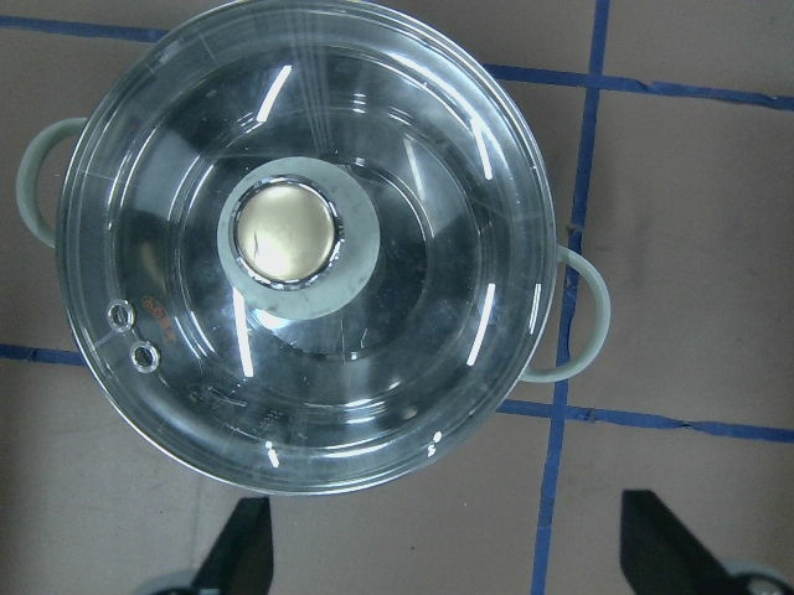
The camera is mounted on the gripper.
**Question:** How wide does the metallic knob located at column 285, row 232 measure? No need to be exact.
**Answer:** Approximately 0.04 m.

